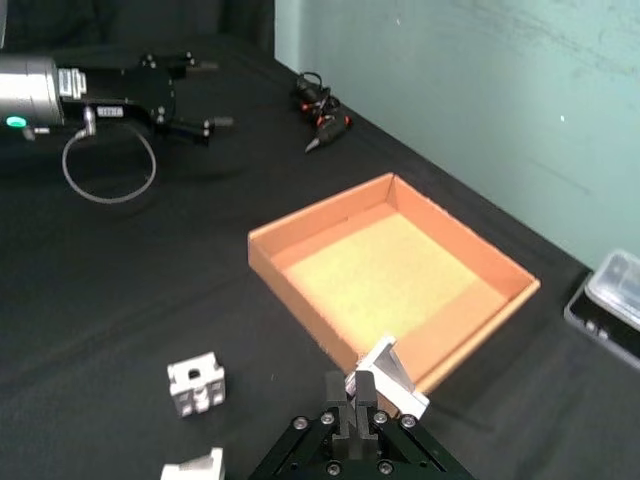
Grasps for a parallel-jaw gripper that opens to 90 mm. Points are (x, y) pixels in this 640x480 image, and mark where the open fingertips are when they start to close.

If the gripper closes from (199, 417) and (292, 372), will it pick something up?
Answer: No

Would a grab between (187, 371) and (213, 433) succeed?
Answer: Yes

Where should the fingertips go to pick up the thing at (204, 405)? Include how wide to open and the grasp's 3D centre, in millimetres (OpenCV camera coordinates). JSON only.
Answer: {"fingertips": [[161, 414], [239, 387]], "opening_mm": 55, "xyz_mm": [-84, 115, 281]}

